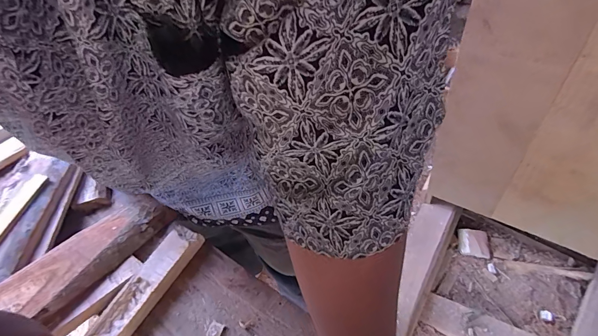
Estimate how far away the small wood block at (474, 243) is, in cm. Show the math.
Opposite edges: (458, 243), (489, 243)
Real size ≈ 9.9 cm
Size in the image = 489 − 458 = 31 px
Focal length ≈ 350 px
Distance from the camera = focal length × real size ÷ size in the image = 350 × 9.9 ÷ 31 = 111.8 cm
